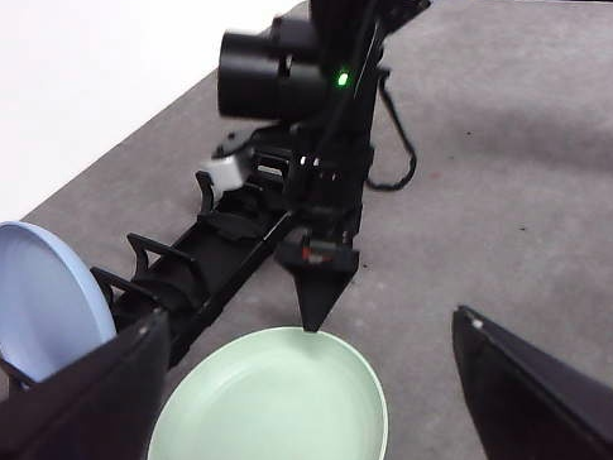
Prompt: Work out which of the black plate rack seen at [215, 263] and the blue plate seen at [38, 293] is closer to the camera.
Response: blue plate

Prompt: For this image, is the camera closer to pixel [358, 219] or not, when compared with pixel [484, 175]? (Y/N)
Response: Y

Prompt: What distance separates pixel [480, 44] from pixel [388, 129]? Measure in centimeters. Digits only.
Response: 24

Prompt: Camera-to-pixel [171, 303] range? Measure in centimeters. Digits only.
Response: 60

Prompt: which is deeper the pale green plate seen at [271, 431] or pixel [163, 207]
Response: pixel [163, 207]

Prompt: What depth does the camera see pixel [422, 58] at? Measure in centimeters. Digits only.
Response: 89

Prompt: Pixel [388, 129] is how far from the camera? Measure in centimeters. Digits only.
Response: 77

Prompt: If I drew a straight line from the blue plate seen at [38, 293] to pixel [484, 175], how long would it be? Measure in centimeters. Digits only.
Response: 49

